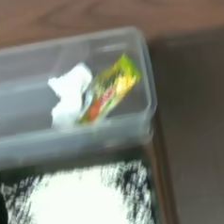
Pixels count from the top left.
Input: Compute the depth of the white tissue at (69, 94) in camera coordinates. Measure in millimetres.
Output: Roughly 473 mm from the viewpoint.
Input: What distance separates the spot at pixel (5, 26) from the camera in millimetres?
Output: Somewhere near 580 mm.
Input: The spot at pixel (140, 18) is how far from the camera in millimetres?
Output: It's about 540 mm away.
